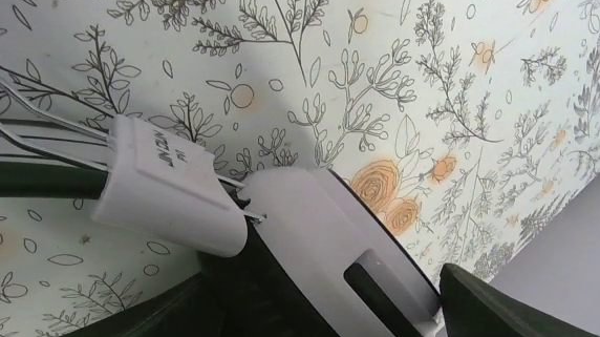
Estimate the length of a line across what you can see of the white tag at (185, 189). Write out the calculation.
Actual span ≈ 3.1 cm
Edge pixels: (109, 168), (234, 203)
Apparent span = sqrt((234 - 109)^2 + (203 - 168)^2) = 130 px
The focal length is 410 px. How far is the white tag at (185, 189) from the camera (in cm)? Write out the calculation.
Depth = focal length * actual span / apparent span = 410 * 3.1 / 130 = 9.8 cm
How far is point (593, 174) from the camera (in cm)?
41.5
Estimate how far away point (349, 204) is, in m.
0.138
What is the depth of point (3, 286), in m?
0.140
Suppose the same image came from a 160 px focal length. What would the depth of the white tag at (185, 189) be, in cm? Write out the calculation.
Depth = focal length * actual span / apparent span = 160 * 3.1 / 130 = 3.8 cm
